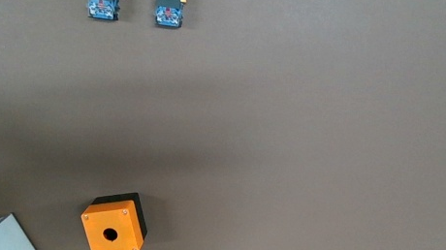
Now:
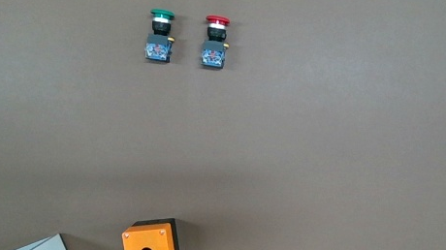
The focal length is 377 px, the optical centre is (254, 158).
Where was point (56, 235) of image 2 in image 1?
[9, 216]
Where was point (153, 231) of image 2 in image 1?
[115, 211]
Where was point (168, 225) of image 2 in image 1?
[131, 202]
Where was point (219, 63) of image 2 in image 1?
[176, 22]
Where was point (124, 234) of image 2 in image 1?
[83, 216]
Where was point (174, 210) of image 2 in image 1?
[136, 184]
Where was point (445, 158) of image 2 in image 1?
[420, 123]
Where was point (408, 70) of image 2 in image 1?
[388, 28]
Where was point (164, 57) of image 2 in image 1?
[110, 15]
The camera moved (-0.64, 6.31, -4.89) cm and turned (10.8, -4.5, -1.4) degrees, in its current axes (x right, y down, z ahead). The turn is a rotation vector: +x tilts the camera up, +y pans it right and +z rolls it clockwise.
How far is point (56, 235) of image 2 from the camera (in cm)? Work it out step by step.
Same point in image 1: (9, 216)
Lens distortion: small
Without the rotation = (9, 216) rotated by (-10.8, 4.5, 1.4) degrees = (37, 281)
Parallax in y = 281 - 235 = 46 px
Pixels from centre = 281 - 158 = 123 px
Depth = (focal length * move down - pixels from centre * move ahead) / parallax = (377 * 6.31 - 123 * (-4.89)) / 46 = (2378.87 - (-601.47)) / 46 = 2980.34 / 46 = 64.8 cm
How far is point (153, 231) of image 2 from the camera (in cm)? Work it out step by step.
Same point in image 1: (115, 211)
Lens distortion: small
Without the rotation = (115, 211) rotated by (-10.8, 4.5, 1.4) degrees = (140, 281)
Parallax in y = 281 - 231 = 50 px
Pixels from centre = 281 - 158 = 123 px
Depth = (focal length * move down - pixels from centre * move ahead) / parallax = (377 * 6.31 - 123 * (-4.89)) / 50 = (2378.87 - (-601.47)) / 50 = 2980.34 / 50 = 59.6 cm
